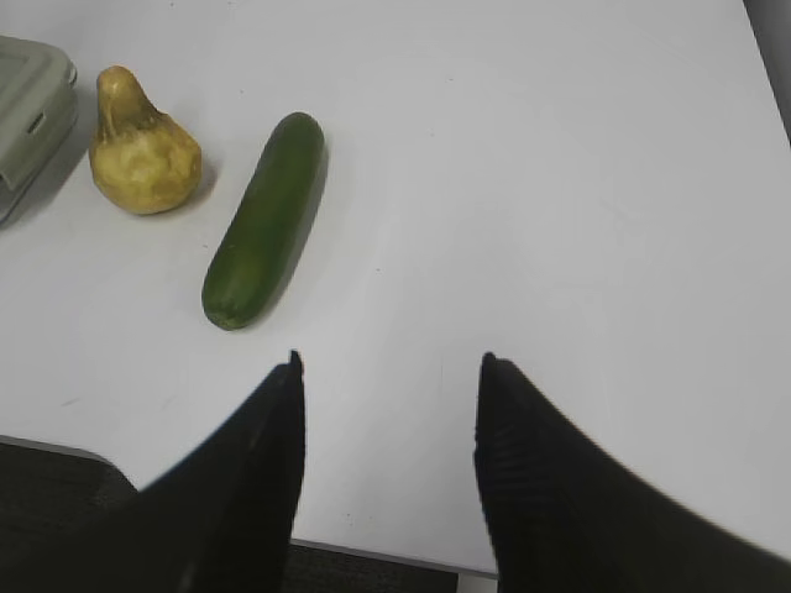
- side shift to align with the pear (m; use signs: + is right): -0.145
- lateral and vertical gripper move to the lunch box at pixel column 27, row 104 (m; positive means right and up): (-0.219, 0.013)
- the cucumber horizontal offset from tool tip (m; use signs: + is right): -0.074
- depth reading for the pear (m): 0.367
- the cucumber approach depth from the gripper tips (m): 0.248
